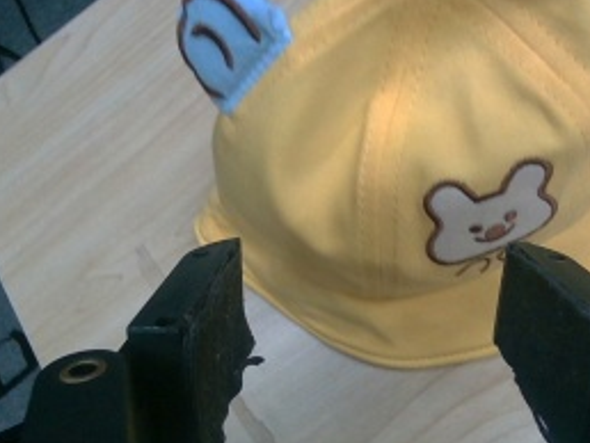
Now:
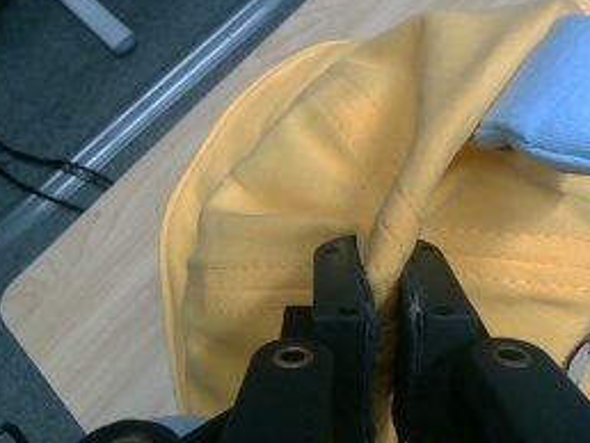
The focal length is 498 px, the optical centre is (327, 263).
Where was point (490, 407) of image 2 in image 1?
on the gripper
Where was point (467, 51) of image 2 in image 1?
out of view
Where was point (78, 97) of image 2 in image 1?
hidden
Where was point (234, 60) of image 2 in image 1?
out of view
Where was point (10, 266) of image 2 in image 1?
hidden
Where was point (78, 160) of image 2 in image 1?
hidden
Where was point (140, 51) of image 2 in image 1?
out of view
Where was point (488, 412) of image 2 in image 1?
on the gripper
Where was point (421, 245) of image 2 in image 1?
out of view
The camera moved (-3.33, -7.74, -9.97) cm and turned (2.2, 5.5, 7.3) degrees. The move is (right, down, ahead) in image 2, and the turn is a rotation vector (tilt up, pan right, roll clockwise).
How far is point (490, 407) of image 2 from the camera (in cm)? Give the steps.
Same point in image 1: it moves with the camera, so can't triangulate
Estimated depth ≈ 6.4 cm
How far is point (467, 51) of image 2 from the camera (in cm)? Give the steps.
Same point in image 1: out of view, so can't triangulate
Estimated depth ≈ 12.1 cm
